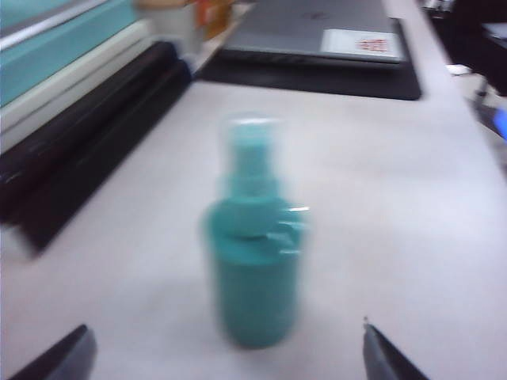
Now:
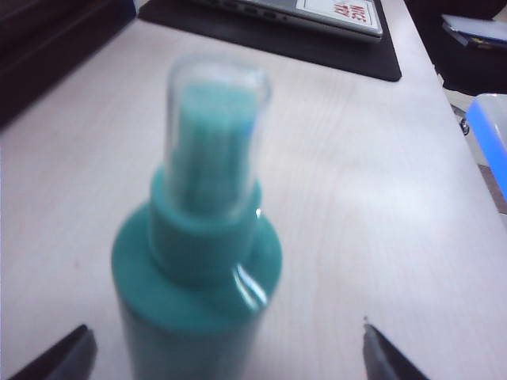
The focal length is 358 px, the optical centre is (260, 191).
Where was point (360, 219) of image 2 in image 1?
[383, 214]
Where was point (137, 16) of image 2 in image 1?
[193, 79]
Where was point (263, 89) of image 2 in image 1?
[298, 121]
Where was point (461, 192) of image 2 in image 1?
[477, 186]
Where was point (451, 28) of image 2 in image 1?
[495, 35]
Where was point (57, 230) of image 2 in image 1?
[158, 236]
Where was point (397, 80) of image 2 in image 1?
[417, 98]
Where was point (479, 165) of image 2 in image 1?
[497, 161]
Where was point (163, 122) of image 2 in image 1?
[223, 156]
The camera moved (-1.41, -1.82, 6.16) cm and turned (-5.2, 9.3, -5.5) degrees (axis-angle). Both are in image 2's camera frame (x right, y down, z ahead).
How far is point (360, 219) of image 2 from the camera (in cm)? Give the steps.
In image 1: (383, 214)
Lens distortion: small
Corrected for the turn = (383, 214) rotated by (5.2, -9.3, 5.5) degrees = (320, 190)
Disparity in x = 320 - 360 = -40 px
Pixels from centre = 320 - 260 = 60 px
Depth = (focal length * move right - pixels from centre * move ahead) / disparity = (358 * (-1.41) - 60 * 6.16) / (-40) = (-504.78 - 369.6) / (-40) = -874.38 / (-40) = 21.9 cm
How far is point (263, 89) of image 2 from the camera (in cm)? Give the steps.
In image 1: (298, 121)
Lens distortion: small
Corrected for the turn = (298, 121) rotated by (5.2, -9.3, 5.5) degrees = (248, 88)
Disparity in x = 248 - 263 = -15 px
Pixels from centre = 248 - 260 = -12 px
Depth = (focal length * move right - pixels from centre * move ahead) / disparity = (358 * (-1.41) - (-12) * 6.16) / (-15) = (-504.78 - (-73.92)) / (-15) = -430.86 / (-15) = 28.7 cm
